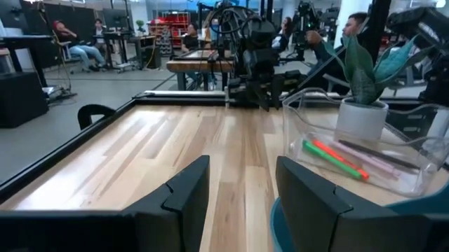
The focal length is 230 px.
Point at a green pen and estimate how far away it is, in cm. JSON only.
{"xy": [309, 146], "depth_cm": 47.7}
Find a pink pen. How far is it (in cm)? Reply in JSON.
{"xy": [387, 168], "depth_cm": 41.3}
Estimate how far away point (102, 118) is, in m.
0.61
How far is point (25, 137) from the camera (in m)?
2.63
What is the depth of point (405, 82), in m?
2.90
